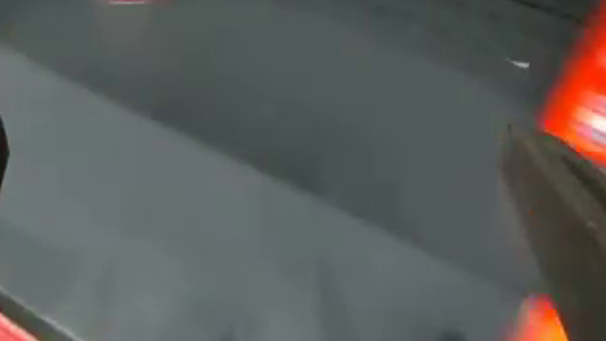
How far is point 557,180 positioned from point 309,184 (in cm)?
25.0

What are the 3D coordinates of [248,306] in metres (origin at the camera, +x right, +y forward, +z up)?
(-0.027, 0.310, -0.065)

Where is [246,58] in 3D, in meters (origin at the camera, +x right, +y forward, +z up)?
(-0.037, 0.410, 0.072)

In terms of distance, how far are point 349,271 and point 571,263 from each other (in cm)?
22.7

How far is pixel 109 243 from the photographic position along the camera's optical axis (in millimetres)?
324

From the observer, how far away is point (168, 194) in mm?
345

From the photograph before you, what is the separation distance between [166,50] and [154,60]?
0.036ft

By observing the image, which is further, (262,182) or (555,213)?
(262,182)

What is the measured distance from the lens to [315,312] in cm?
31.3

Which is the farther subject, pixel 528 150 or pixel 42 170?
pixel 42 170

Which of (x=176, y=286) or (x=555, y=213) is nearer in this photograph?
(x=555, y=213)

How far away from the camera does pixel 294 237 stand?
336 mm

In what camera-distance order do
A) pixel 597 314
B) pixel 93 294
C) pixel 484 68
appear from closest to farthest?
pixel 597 314
pixel 93 294
pixel 484 68

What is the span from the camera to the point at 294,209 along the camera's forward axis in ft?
1.14

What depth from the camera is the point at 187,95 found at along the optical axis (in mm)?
388

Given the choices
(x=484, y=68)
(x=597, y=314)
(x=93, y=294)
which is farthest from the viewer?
(x=484, y=68)

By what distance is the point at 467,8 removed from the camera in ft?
1.46

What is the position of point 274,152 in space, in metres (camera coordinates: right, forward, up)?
(-0.017, 0.368, 0.010)

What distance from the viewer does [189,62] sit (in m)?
0.41

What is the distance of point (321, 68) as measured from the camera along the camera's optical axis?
0.41 meters

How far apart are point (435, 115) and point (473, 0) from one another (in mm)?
107

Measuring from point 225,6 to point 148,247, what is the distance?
0.19 metres

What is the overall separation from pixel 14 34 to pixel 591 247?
0.40 meters
